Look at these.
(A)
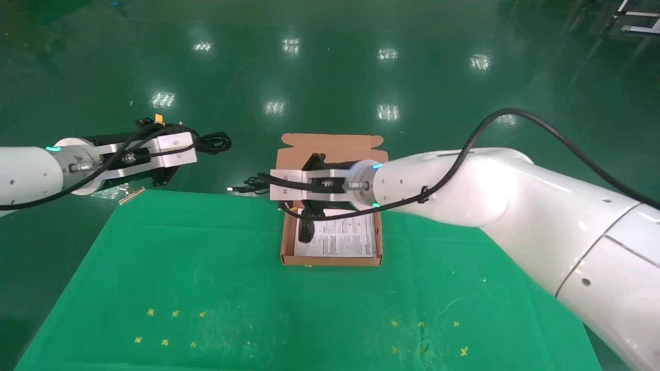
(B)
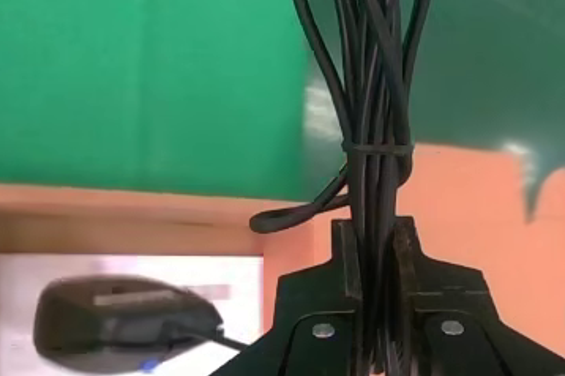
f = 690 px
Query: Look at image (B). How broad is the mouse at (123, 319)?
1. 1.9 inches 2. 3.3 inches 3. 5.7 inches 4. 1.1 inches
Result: 1.
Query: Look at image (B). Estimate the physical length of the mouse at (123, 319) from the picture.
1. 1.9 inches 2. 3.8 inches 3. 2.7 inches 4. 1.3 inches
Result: 2.
